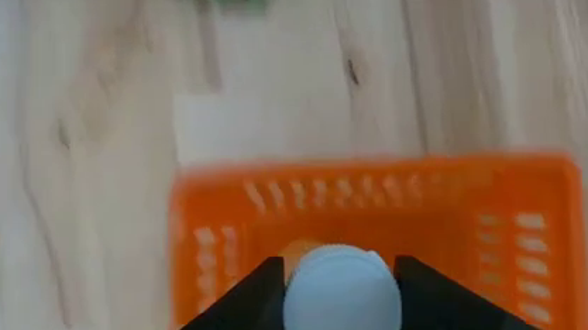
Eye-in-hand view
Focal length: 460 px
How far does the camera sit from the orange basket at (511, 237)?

about 5.9 inches

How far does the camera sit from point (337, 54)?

about 7.3 inches

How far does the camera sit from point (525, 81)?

about 7.2 inches

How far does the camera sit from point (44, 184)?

about 7.2 inches

